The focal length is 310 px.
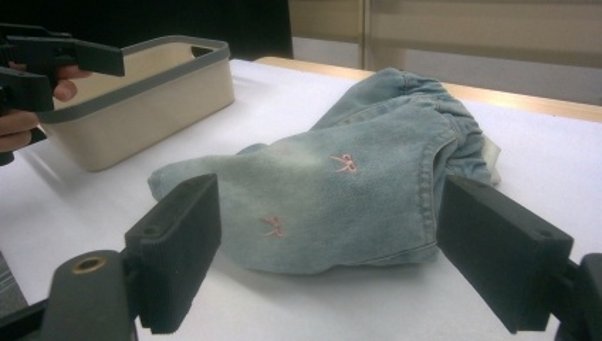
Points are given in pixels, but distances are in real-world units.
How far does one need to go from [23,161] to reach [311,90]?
1.390 ft

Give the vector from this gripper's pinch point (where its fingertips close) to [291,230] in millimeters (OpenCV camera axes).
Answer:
(-14, 32, 99)

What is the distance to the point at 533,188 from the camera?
0.969 ft

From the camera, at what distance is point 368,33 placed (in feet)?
3.809

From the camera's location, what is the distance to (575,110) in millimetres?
430

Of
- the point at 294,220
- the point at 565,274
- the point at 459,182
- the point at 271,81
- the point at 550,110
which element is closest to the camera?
the point at 565,274

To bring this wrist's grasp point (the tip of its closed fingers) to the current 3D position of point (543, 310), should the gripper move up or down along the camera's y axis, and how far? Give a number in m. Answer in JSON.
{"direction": "down", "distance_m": 0.023}

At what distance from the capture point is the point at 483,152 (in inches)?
10.44

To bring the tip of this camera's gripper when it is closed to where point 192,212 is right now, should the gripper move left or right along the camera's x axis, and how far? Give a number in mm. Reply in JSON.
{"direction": "left", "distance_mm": 35}

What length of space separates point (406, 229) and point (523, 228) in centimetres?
14.2

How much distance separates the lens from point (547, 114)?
42.7 centimetres

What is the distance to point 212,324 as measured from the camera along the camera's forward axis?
0.712 feet

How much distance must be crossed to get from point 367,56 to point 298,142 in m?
1.100

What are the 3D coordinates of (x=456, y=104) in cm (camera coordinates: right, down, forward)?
(14.1, -6.0, 27.5)

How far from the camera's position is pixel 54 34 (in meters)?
0.275

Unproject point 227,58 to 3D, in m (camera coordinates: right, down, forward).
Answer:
(-0.108, -0.169, 0.462)

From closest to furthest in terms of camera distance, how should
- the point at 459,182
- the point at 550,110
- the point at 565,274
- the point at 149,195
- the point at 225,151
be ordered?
the point at 565,274 → the point at 459,182 → the point at 149,195 → the point at 225,151 → the point at 550,110

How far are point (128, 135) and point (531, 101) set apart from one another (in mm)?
573

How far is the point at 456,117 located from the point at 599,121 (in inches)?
11.55

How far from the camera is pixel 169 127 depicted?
423mm

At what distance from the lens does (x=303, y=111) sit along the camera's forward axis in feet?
1.511

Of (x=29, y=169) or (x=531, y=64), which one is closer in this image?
(x=29, y=169)

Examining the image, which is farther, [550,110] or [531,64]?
[531,64]

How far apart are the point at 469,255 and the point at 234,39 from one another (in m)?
1.139

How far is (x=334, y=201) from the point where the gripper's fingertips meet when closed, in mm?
96

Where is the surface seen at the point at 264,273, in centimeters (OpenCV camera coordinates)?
(-2.8, 8.2, 24.7)

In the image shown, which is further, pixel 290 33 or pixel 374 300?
pixel 290 33
